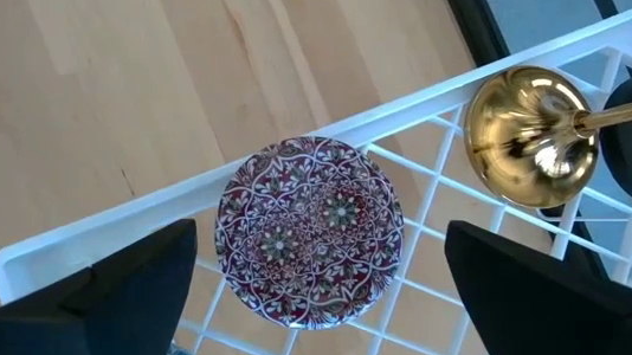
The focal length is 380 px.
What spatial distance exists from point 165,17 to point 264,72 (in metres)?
0.091

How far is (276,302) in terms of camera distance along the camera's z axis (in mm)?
118

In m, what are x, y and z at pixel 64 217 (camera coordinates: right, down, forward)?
(-0.185, 0.029, 0.269)

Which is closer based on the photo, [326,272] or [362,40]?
[326,272]

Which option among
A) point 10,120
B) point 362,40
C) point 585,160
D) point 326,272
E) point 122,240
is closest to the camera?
point 326,272

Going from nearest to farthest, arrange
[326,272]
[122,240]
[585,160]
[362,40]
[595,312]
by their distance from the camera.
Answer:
[595,312] → [326,272] → [122,240] → [585,160] → [362,40]

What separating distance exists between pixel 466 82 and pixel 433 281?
0.204 metres

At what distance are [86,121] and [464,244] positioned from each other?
283mm

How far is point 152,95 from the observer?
29.1 centimetres

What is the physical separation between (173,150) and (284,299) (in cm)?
20.9

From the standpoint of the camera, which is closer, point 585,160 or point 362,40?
point 585,160

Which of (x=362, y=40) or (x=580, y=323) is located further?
(x=362, y=40)

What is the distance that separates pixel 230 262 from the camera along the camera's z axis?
118 millimetres

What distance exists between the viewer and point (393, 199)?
0.126 metres

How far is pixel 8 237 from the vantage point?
0.260m

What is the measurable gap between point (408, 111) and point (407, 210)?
0.170 m

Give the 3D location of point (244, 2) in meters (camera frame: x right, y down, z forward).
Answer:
(-0.060, -0.145, 0.313)

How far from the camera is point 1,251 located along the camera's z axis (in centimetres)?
12.9

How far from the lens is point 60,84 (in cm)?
27.6

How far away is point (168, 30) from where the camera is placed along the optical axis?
0.297m

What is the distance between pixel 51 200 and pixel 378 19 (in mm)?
302

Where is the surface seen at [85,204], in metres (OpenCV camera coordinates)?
(-0.172, 0.020, 0.274)

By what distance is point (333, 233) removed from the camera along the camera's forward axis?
12.1 cm
